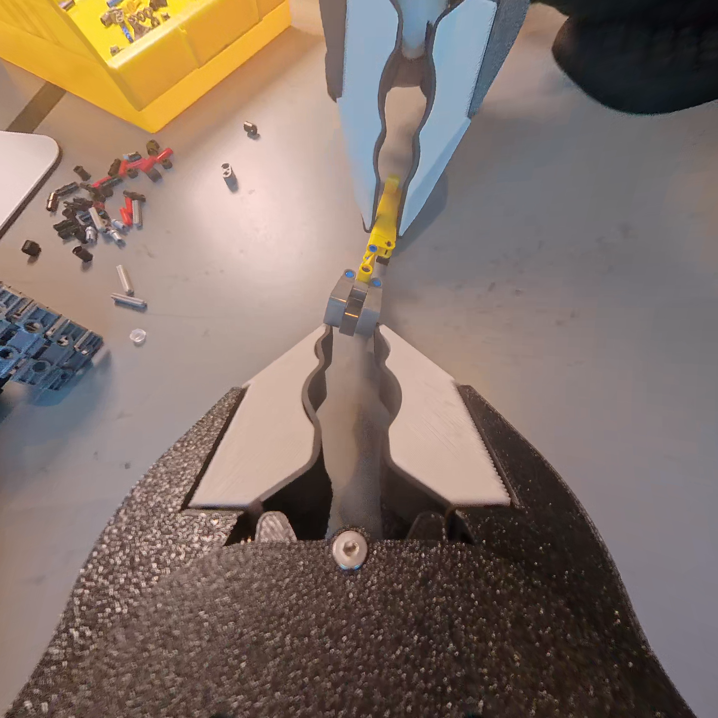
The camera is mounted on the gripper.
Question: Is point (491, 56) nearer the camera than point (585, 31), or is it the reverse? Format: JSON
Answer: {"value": "point (491, 56)"}

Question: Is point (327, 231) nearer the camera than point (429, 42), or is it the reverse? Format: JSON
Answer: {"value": "point (429, 42)"}

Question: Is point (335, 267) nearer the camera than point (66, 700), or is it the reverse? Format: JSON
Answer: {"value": "point (66, 700)"}

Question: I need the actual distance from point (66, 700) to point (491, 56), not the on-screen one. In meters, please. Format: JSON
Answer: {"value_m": 0.235}

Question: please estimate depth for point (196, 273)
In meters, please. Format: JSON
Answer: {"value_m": 0.203}

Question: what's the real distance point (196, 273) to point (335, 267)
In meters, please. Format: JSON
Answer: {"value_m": 0.094}

